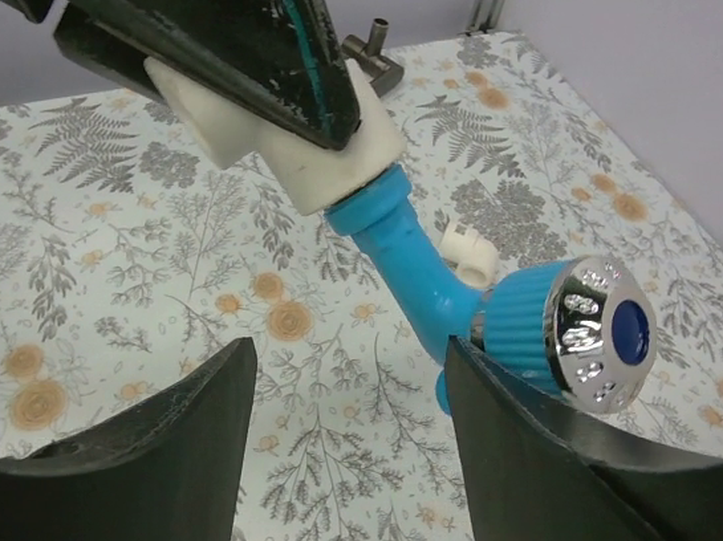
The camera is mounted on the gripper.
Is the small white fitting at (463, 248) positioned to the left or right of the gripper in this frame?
right

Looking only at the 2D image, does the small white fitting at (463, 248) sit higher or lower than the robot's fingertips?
higher

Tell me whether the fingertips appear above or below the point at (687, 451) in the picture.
above

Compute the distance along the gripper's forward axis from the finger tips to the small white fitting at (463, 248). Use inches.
9.9 in

